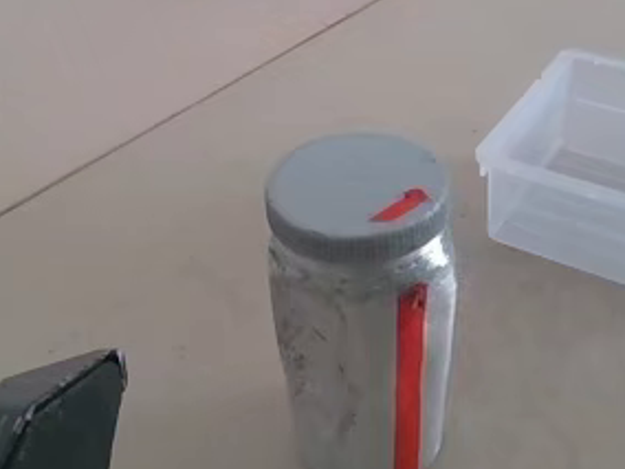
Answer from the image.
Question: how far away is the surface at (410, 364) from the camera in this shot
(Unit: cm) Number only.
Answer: 23.8

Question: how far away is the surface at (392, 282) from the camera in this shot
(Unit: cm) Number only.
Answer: 22.1

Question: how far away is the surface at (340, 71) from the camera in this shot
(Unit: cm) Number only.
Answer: 49.0

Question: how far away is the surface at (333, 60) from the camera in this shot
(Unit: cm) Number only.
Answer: 49.9

